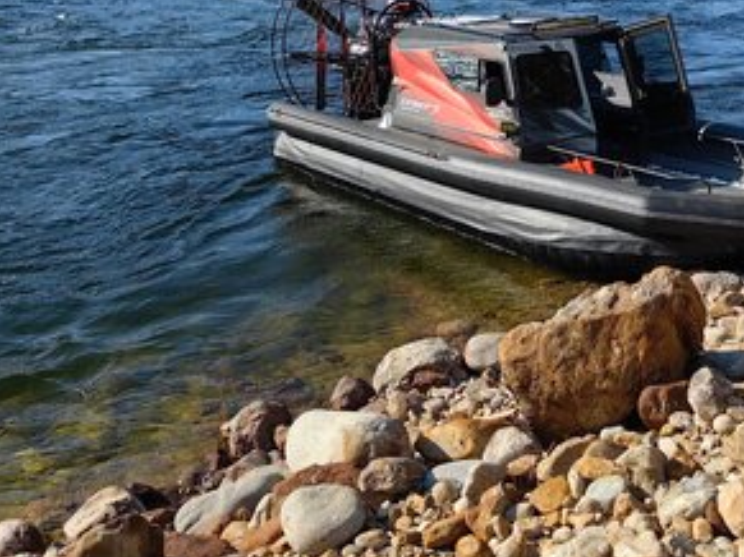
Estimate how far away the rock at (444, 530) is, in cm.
579.1
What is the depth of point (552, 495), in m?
5.85
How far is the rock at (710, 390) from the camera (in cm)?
649.6
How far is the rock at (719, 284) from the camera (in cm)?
966.4
